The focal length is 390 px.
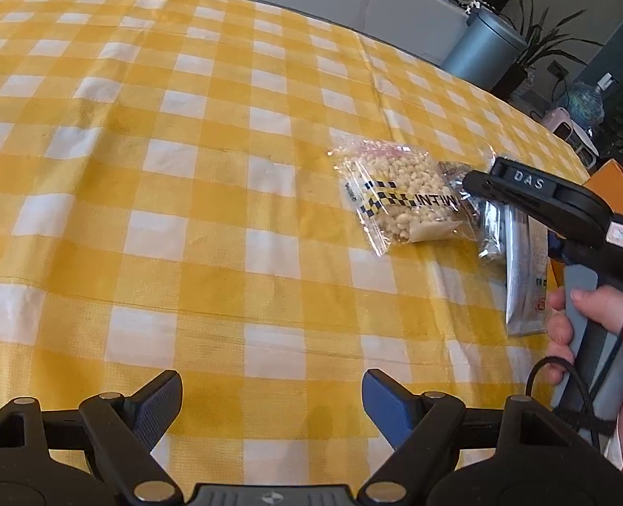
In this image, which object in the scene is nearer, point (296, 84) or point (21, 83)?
point (21, 83)

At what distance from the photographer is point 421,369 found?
0.222 metres

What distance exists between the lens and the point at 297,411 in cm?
18.0

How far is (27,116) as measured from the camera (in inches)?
7.97

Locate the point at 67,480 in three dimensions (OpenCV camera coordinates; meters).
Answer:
(-0.042, 0.039, 0.050)

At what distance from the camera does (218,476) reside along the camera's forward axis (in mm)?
149

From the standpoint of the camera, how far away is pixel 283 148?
272 mm

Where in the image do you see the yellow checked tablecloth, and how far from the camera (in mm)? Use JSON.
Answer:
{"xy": [164, 194], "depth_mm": 213}

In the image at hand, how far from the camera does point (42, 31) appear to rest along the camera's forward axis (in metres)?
0.252

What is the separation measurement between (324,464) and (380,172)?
187mm

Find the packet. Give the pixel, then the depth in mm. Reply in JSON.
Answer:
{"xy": [525, 289], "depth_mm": 273}

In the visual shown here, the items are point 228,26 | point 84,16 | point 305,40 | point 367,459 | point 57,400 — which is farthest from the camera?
point 305,40

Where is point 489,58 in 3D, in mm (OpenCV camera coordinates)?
(785, -849, 1446)

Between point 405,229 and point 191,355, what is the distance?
15.6cm

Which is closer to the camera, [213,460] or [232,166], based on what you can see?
[213,460]

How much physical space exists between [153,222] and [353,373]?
134mm

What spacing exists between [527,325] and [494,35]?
1.587 meters

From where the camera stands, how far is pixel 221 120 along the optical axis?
10.42 inches

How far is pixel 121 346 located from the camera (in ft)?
0.528
